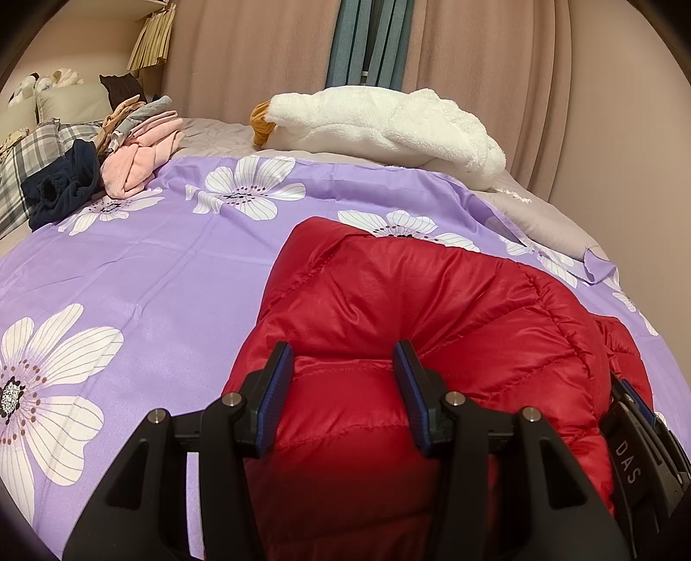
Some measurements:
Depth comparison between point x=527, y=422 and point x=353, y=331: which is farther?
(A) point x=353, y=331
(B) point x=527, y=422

(A) point x=353, y=331

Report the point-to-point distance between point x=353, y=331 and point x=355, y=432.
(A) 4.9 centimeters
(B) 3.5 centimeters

(A) 4.9 centimeters

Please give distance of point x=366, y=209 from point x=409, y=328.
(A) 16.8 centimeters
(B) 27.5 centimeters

(B) 27.5 centimeters

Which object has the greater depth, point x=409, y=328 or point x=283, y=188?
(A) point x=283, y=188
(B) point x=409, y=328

(A) point x=283, y=188

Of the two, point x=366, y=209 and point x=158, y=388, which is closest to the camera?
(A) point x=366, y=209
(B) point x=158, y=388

(B) point x=158, y=388

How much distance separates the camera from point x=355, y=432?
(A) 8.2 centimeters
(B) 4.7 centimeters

(A) 8.2 centimeters

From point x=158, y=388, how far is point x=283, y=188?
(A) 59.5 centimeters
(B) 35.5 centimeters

(B) 35.5 centimeters

